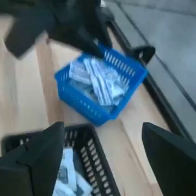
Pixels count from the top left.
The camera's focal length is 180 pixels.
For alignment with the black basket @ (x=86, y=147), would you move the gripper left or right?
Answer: The black basket @ (x=86, y=147)? left.
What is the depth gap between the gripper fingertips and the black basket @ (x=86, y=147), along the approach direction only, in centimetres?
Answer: About 10.4 cm along the axis.
